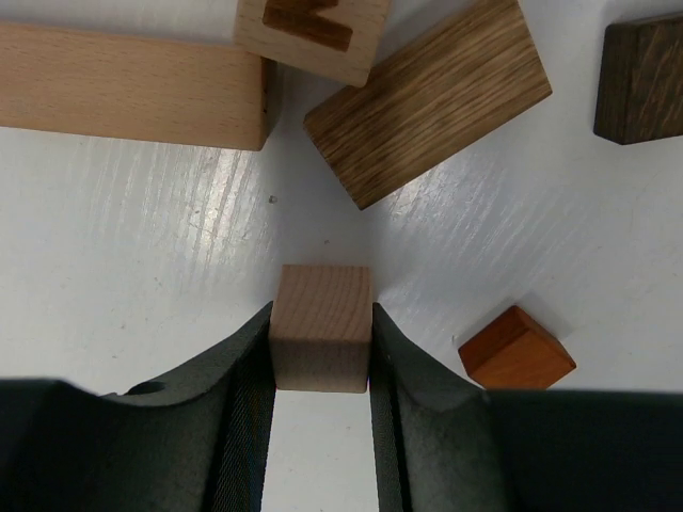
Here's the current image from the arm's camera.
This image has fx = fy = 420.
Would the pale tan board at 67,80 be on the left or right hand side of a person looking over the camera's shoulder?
left
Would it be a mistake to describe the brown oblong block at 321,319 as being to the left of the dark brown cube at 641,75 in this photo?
no
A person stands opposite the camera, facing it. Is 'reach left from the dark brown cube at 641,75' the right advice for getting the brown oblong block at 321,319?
no
